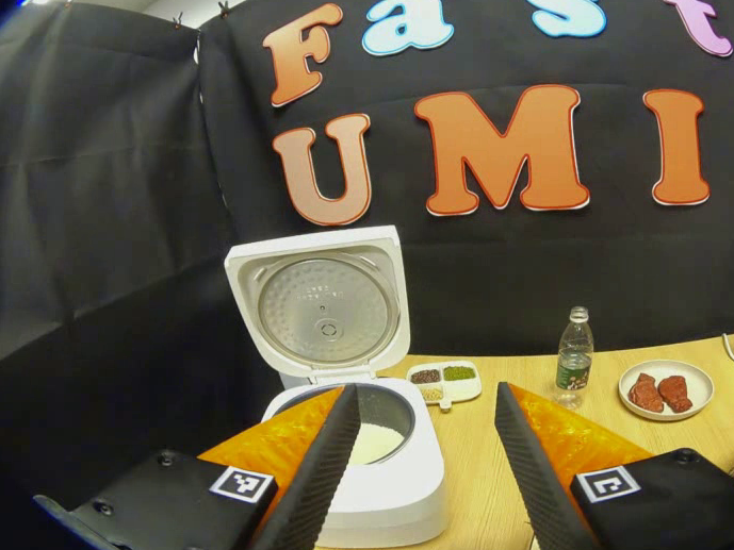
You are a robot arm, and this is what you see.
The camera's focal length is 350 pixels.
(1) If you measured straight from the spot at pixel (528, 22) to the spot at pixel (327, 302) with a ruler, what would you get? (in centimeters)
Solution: 76.3cm
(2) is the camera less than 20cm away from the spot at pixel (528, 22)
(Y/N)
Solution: N
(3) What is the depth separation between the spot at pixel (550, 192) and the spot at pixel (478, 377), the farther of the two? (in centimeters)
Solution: 9.1cm
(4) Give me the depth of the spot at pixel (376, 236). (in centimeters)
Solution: 42.5cm
